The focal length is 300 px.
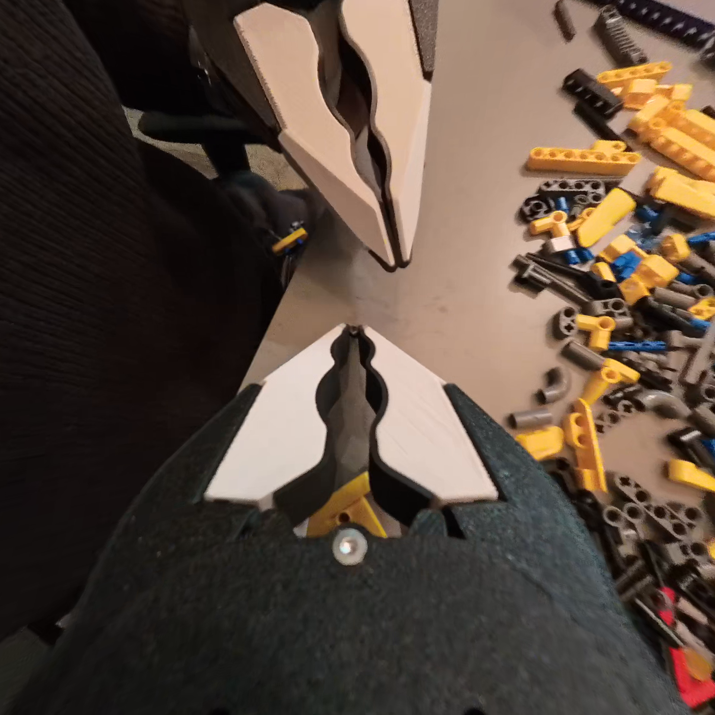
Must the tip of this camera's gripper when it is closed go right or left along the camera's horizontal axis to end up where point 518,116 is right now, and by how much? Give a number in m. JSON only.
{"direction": "right", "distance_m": 0.103}

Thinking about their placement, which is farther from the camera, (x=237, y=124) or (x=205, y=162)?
(x=205, y=162)

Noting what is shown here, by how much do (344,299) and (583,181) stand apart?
148mm

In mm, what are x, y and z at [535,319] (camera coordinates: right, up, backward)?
(93, 20, -157)

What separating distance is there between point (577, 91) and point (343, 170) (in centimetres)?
18.7

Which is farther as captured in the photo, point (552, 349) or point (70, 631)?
point (552, 349)

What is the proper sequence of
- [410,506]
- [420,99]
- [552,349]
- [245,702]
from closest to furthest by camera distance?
1. [245,702]
2. [410,506]
3. [420,99]
4. [552,349]

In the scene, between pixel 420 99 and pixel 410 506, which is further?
pixel 420 99

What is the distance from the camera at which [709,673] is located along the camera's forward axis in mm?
111

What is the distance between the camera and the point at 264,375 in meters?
0.168

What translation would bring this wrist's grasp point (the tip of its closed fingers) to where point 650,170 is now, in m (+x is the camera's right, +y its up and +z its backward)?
(0.166, 0.092, -0.018)

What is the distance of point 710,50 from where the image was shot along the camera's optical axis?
0.181 meters

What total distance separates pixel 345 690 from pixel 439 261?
0.174m

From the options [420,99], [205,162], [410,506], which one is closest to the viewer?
[410,506]

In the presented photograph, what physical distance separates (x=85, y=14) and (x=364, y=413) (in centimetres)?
31.7

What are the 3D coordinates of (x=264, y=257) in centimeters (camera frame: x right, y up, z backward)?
(-8.9, 9.6, -28.8)

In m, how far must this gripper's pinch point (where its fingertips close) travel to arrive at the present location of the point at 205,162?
1.409

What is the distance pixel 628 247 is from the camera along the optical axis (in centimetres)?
15.3

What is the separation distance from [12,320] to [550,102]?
12.49 inches

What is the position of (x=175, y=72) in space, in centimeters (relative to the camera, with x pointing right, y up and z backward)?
(-14.0, 22.0, -23.2)

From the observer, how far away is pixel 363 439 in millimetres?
153

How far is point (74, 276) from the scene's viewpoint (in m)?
0.153

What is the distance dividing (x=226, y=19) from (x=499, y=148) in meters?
0.158

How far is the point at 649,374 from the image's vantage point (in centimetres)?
13.9

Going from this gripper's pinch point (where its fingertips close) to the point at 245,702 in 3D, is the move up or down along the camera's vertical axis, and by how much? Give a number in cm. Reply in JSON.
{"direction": "down", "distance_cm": 5.7}

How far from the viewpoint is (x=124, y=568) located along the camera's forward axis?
5.3 centimetres

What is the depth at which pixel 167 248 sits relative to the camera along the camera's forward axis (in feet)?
0.677
